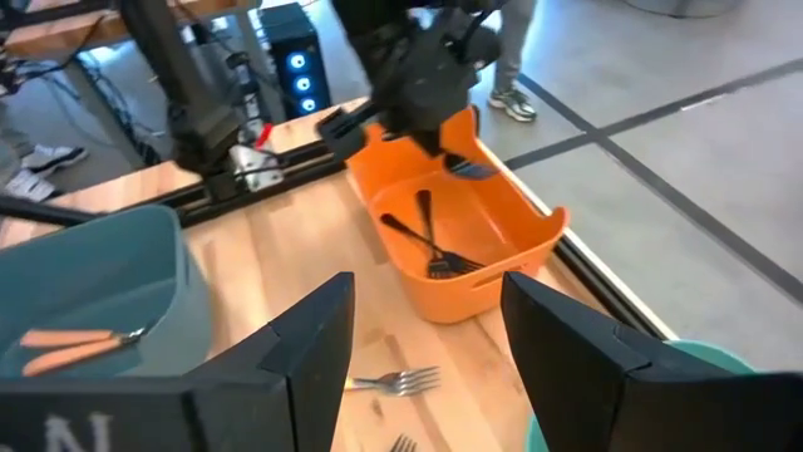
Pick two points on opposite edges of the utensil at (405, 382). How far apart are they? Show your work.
Real size ≈ 9.1 cm
Edge pixels: (353, 390), (439, 378)
Apparent size = √((439 − 353)² + (390 − 378)²) = 87 px
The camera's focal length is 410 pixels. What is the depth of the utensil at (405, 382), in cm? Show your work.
Distance from the camera = focal length × real size ÷ apparent size = 410 × 9.1 ÷ 87 = 42.9 cm
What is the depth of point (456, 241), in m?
0.539
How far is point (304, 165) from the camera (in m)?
0.660
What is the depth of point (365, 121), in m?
0.368
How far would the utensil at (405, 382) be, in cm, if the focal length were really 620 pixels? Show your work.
Distance from the camera = focal length × real size ÷ apparent size = 620 × 9.1 ÷ 87 = 64.9 cm
